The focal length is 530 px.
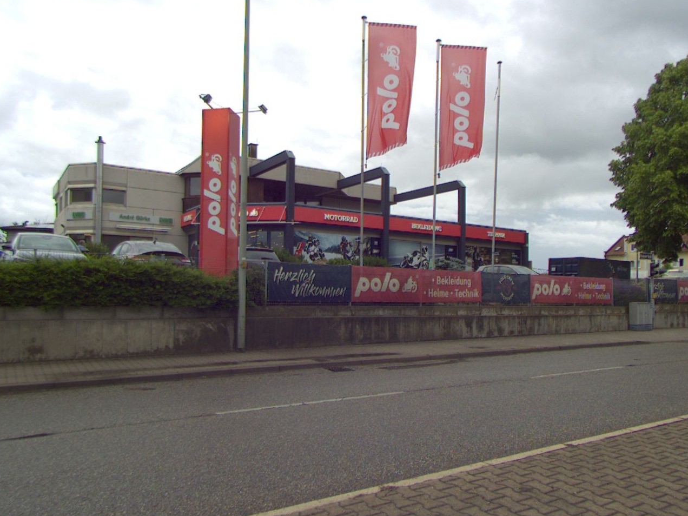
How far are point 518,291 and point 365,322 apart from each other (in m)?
6.66

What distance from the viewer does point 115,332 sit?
10908 millimetres

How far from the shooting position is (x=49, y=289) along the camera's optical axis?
1025 cm

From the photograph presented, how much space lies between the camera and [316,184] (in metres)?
40.5

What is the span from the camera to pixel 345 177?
39.1m

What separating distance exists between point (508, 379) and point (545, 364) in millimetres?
2441

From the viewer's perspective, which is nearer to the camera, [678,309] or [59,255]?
[59,255]

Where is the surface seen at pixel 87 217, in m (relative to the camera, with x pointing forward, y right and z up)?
(32.67, -15.94, 2.45)

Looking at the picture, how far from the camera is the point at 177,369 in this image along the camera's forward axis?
9.40 meters

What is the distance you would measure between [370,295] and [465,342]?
288 cm

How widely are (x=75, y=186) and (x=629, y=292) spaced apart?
35238mm

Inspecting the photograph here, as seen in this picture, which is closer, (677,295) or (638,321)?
(638,321)

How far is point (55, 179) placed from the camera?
1451 inches

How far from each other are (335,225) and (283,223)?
3.83 meters

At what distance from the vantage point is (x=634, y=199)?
1493 inches

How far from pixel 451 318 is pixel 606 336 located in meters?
5.16

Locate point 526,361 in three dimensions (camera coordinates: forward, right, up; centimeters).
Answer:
(1124, 380, -210)

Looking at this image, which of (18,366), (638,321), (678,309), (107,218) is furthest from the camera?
(107,218)

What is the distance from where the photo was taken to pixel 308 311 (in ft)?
44.8

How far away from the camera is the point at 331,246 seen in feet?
111

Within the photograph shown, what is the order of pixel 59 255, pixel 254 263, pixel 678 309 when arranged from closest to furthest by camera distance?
pixel 59 255 < pixel 254 263 < pixel 678 309

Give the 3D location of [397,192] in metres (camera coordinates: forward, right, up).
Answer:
(45.77, 4.46, 5.36)

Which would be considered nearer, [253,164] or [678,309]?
[678,309]
